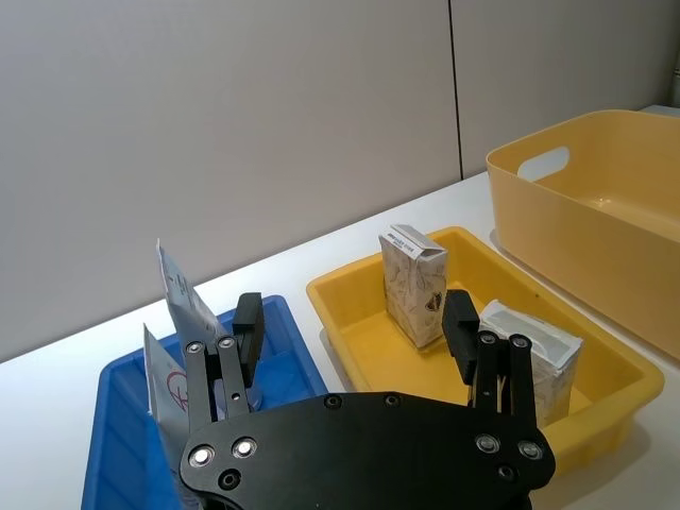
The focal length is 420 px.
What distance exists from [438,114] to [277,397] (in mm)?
476

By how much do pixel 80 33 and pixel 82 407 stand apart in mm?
392

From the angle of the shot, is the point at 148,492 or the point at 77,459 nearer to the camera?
the point at 148,492

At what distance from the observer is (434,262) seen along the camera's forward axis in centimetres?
36.9

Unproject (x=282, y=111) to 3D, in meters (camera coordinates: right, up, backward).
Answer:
(-0.072, 0.186, -0.534)

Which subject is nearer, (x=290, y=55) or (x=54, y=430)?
(x=54, y=430)

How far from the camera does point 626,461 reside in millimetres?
317

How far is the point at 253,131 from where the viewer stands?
529 millimetres

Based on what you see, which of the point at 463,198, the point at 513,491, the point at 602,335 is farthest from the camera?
the point at 463,198

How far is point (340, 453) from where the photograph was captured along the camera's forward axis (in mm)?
114

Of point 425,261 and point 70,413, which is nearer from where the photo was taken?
point 425,261

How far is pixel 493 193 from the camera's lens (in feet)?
1.627

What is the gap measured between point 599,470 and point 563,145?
389mm

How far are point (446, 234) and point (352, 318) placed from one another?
143 mm

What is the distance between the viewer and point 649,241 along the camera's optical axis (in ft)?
1.093

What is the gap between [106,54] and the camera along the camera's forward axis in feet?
1.401

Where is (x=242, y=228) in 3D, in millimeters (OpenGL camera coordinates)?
(-134, 39, -585)

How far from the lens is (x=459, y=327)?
170 mm

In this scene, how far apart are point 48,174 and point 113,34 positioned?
0.542 feet

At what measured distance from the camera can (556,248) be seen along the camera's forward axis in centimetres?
43.4

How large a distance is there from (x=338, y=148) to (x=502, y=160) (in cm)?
22.0

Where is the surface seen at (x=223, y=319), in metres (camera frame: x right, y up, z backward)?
(-0.117, -0.064, -0.427)

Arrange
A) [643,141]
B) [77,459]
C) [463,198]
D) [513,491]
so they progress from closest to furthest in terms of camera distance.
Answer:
[513,491] < [77,459] < [643,141] < [463,198]
